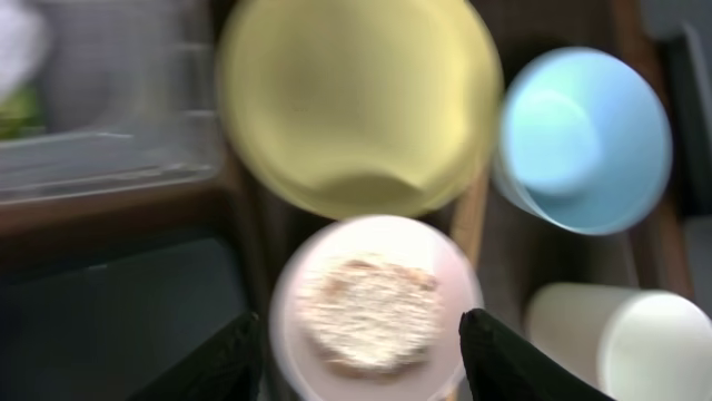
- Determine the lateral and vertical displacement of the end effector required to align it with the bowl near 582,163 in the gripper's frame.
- Move the gripper 17.1 cm to the right and 2.2 cm down.
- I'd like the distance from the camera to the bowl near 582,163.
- Around 27.3 cm.
